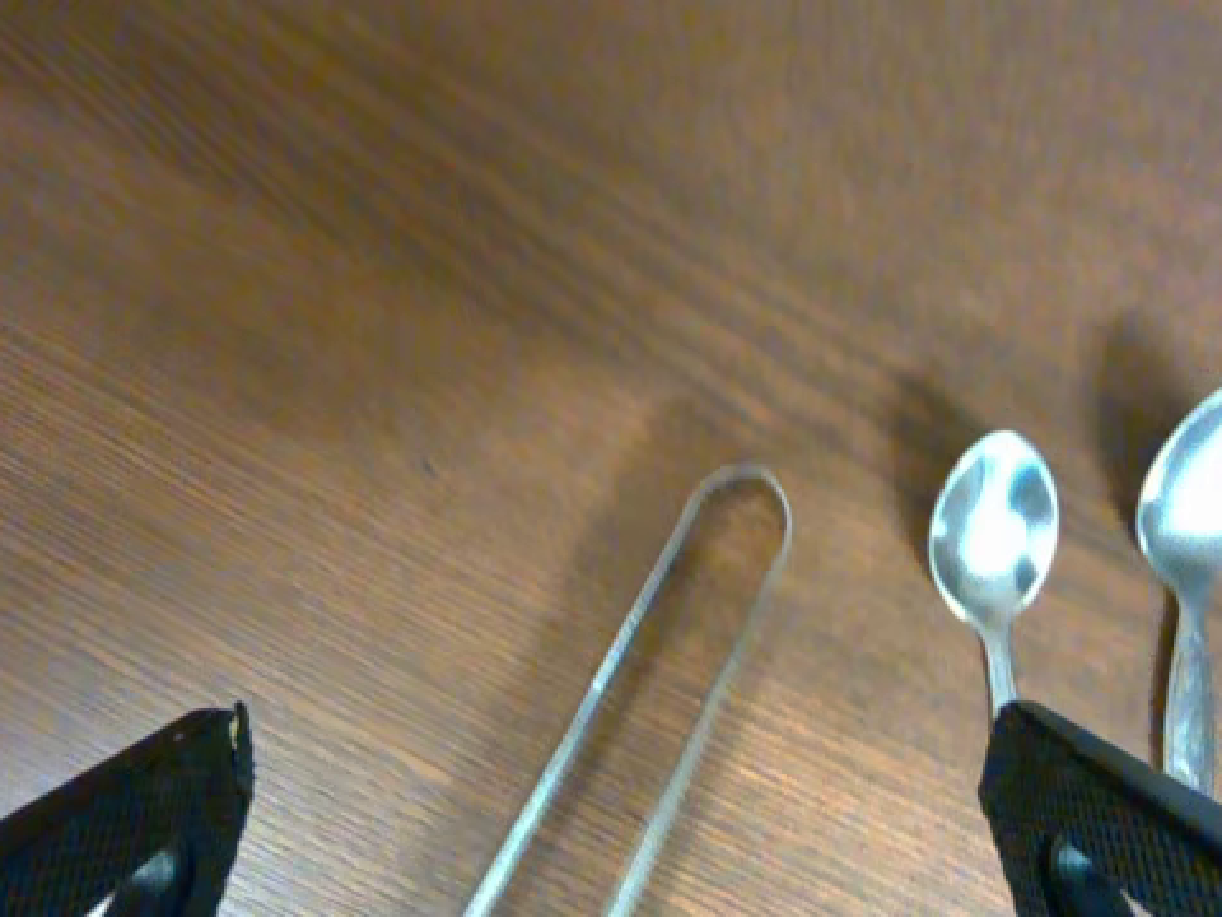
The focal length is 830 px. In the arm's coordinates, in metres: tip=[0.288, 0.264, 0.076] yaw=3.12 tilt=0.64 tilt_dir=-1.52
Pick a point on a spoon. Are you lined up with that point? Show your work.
Spoon: pixel (994, 523)
Where the gripper would land if lowered straight down: (638, 685)
Offset right in the image ~ 0.075 m
Offset up in the image ~ 0.035 m
Image right, in the arm's axes = (cos(yaw), sin(yaw)) = (cos(3.12), sin(3.12)) = (-1.000, 0.022)
Image up, in the arm's axes = (-sin(yaw), cos(yaw)) = (-0.022, -1.000)
Move = offset right * image right + offset up * image up = 0.075 * (-1.000, 0.022) + 0.035 * (-0.022, -1.000) = (-0.076, -0.033) m
Goal = tip + move = (0.288, 0.264) + (-0.076, -0.033) = (0.212, 0.231) m
Distance to move = sqrt((-0.076)**2 + (-0.033)**2) = 0.083 m
Lined up (within 0.02 m)? 0.083 >= 0.02, so no
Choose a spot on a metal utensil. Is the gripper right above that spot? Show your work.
Metal utensil: pixel (747, 472)
Where the gripper would land if lowered straight down: (638, 685)
Offset right in the image ~ 0.025 m
Offset up in the image ~ 0.048 m
Image right, in the arm's axes = (cos(yaw), sin(yaw)) = (cos(3.12), sin(3.12)) = (-1.000, 0.022)
Image up, in the arm's axes = (-sin(yaw), cos(yaw)) = (-0.022, -1.000)
Move = offset right * image right + offset up * image up = 0.025 * (-1.000, 0.022) + 0.048 * (-0.022, -1.000) = (-0.026, -0.047) m
Goal = tip + move = (0.288, 0.264) + (-0.026, -0.047) = (0.262, 0.217) m
Distance to move = sqrt((-0.026)**2 + (-0.047)**2) = 0.054 m
Lined up (within 0.02 m)? 0.054 >= 0.02, so no
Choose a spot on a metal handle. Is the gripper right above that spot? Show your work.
Metal handle: pixel (1187, 722)
Where the gripper would land if lowered straight down: (638, 685)
Offset right in the image ~ 0.119 m
Offset up in the image ~ -0.006 m
Image right, in the arm's axes = (cos(yaw), sin(yaw)) = (cos(3.12), sin(3.12)) = (-1.000, 0.022)
Image up, in the arm's axes = (-sin(yaw), cos(yaw)) = (-0.022, -1.000)
Move = offset right * image right + offset up * image up = 0.119 * (-1.000, 0.022) + (-0.006) * (-0.022, -1.000) = (-0.119, 0.009) m
Goal = tip + move = (0.288, 0.264) + (-0.119, 0.009) = (0.169, 0.273) m
Distance to move = sqrt((-0.119)**2 + 0.009**2) = 0.119 m
Lined up (within 0.02 m)? 0.119 >= 0.02, so no
